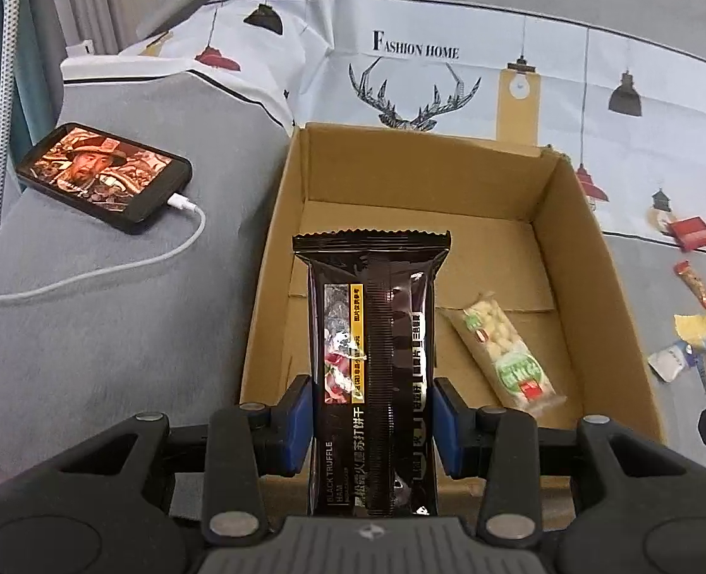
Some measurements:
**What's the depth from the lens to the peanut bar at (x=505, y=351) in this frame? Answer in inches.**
approximately 15.1 in

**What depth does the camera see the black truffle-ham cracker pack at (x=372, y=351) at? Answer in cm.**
approximately 14.8 cm

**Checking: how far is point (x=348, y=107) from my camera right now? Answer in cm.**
approximately 61.9 cm

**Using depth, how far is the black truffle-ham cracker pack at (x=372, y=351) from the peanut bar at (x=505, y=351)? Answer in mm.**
approximately 268 mm

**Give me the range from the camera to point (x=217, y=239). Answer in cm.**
approximately 35.3 cm

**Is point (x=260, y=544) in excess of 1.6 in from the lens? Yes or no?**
yes

